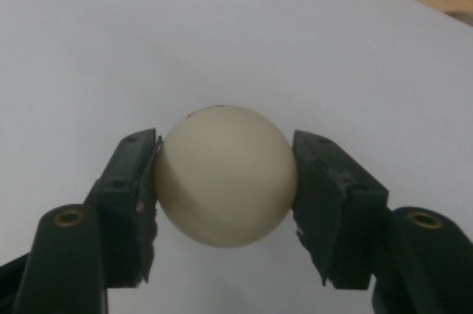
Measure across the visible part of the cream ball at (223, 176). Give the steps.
True size ≈ 3.7 cm
Edge pixels: (156, 176), (297, 176)
Size in pixels = 297 - 156 = 141 px
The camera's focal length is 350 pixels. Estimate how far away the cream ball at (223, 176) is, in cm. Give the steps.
Depth = focal length · true size / size in pixels = 350 · 3.7 / 141 = 9.2 cm
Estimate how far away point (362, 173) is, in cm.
7.7
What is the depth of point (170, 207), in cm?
9.2
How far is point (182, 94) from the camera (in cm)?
22.3
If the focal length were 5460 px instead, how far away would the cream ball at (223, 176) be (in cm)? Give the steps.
Depth = focal length · true size / size in pixels = 5460 · 3.7 / 141 = 143.3 cm
